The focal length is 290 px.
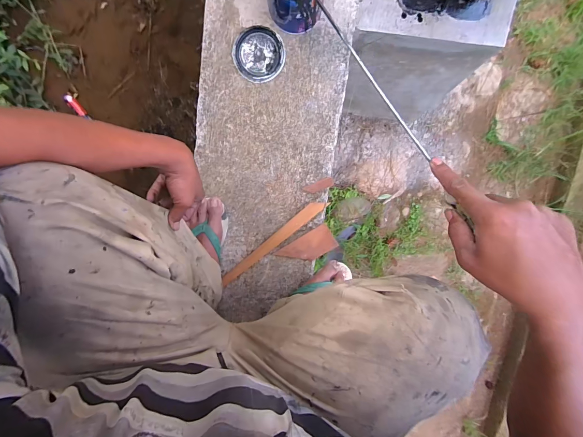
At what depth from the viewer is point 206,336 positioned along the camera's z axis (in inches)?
16.22

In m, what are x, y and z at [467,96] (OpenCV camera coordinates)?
(0.719, -0.499, 1.183)

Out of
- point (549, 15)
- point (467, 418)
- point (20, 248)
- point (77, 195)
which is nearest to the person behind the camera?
point (20, 248)

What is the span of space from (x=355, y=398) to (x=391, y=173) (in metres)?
1.063

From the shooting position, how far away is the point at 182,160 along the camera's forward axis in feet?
1.370

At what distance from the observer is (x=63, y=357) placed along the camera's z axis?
27.8cm

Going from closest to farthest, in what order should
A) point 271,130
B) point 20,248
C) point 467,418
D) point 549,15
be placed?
1. point 20,248
2. point 271,130
3. point 549,15
4. point 467,418

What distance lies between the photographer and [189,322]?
1.244 feet

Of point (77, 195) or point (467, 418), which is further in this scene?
point (467, 418)

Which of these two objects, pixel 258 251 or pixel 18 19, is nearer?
pixel 258 251

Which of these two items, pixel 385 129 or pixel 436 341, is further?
pixel 385 129

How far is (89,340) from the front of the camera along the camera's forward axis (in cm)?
28.3

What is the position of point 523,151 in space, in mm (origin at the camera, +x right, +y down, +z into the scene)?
(981, -281, 1222)

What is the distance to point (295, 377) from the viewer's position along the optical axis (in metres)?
0.352

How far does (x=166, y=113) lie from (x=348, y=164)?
832mm

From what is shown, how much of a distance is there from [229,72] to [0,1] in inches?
50.41

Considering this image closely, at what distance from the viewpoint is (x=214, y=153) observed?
61.8cm

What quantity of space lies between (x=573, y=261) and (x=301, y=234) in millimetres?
451

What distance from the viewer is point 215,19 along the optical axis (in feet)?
1.893

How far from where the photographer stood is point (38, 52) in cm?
119.3

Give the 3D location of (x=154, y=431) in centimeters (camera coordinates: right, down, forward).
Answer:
(-9.0, 13.9, 19.0)

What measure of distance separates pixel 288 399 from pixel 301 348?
76mm

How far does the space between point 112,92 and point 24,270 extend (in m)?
1.341
